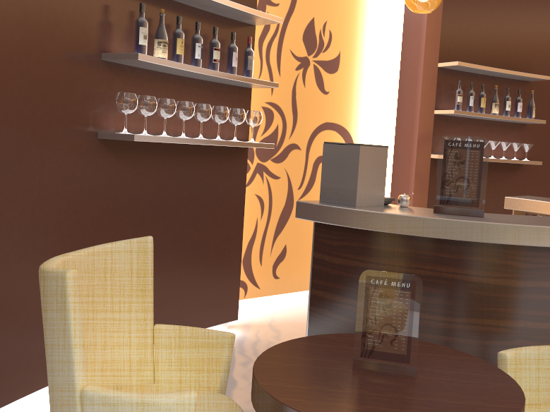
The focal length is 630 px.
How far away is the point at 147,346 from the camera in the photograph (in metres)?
2.45

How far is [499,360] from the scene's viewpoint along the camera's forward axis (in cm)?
236

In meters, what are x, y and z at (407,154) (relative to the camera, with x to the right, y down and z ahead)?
(1.52, -0.59, 7.10)

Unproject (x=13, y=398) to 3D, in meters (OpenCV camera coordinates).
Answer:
(-1.24, 0.91, 3.07)

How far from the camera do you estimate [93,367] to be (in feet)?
7.54

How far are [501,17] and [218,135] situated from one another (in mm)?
3667

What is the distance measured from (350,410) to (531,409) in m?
1.00

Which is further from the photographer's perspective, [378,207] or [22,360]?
[378,207]

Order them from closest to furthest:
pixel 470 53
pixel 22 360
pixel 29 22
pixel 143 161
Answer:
pixel 29 22
pixel 22 360
pixel 143 161
pixel 470 53

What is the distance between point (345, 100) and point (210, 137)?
2.34 m

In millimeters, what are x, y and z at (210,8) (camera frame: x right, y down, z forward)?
(-414, -1261, 3984)

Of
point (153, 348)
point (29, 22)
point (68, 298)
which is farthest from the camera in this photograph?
point (29, 22)

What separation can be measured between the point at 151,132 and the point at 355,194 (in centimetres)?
131

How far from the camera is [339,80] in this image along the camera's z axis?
611 centimetres

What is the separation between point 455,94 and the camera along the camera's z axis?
19.1 feet

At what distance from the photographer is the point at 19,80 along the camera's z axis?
2.89m

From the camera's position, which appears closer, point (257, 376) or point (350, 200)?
point (257, 376)

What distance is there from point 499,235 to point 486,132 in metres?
3.56

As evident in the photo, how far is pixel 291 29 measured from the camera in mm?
5652

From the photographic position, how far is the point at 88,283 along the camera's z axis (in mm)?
2274

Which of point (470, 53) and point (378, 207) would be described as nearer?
point (378, 207)

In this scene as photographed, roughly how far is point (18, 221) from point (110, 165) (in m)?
0.68

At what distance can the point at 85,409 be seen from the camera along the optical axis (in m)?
1.83
